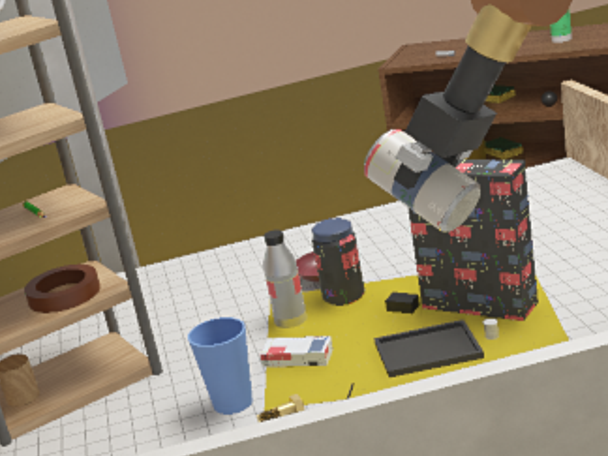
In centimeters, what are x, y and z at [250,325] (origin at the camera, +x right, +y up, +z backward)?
(-8.5, -15.4, -158.7)

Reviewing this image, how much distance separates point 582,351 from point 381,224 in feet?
3.239

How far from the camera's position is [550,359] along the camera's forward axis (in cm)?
88.8

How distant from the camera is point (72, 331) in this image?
167.6 centimetres

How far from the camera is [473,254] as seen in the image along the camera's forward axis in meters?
1.455

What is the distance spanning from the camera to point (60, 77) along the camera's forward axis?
231.2 centimetres

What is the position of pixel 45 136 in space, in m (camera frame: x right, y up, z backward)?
(-0.342, 0.123, -1.313)

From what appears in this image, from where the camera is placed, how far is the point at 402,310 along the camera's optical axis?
60.55 inches

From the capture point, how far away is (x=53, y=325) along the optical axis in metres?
1.381

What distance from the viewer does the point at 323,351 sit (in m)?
1.426

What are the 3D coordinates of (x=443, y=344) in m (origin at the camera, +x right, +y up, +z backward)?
(0.194, -0.163, -1.430)

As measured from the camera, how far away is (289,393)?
1.382 metres

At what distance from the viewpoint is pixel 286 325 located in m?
1.556
